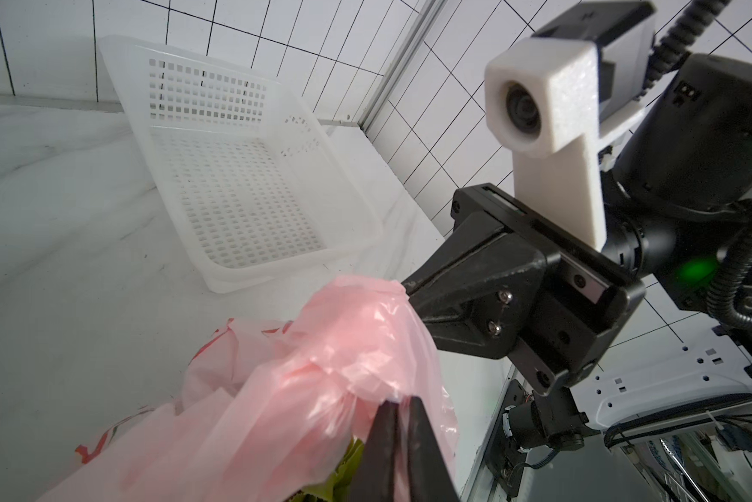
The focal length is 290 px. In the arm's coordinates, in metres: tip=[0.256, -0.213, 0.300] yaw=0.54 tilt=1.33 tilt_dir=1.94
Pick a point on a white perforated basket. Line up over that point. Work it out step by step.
White perforated basket: at (268, 207)
Spot straight below the gripper: (392, 409)
Offset right in the picture ≈ -0.062 m
Offset up in the picture ≈ 0.345 m
Picture right, in the arm's axes = (cos(yaw), sin(yaw)) = (cos(0.54), sin(0.54)) = (0.858, 0.514)
Picture up, in the arm's axes = (-sin(yaw), cos(yaw)) = (-0.514, 0.858)
Move = offset right × picture right + offset up × picture up = -0.062 × (0.858, 0.514) + 0.345 × (-0.514, 0.858) = (-0.231, 0.264) m
Target = tip + move = (0.256, -0.213) + (-0.231, 0.264) = (0.025, 0.051) m
Distance to move = √((-0.231)² + 0.264²) = 0.351 m
Lined up already (within 0.02 m)? 0.351 ≥ 0.02, so no
